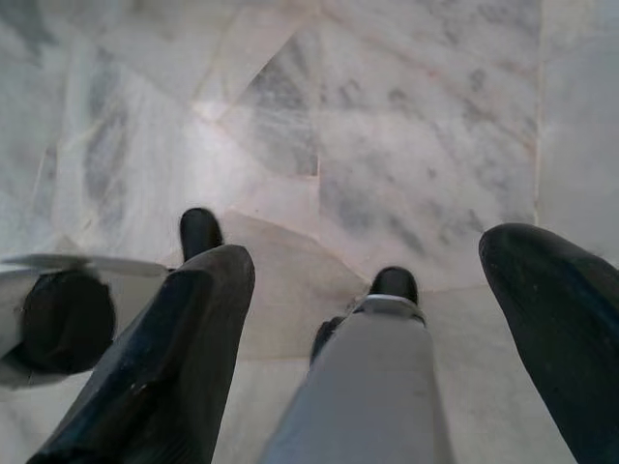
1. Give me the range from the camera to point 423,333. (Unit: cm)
27.0
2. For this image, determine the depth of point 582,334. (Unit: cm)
6.5
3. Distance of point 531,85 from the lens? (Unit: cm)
56.3
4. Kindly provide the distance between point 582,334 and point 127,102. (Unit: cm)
74.2
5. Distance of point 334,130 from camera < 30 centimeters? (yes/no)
No.
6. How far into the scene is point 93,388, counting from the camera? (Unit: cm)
5.7
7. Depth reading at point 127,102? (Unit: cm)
67.1
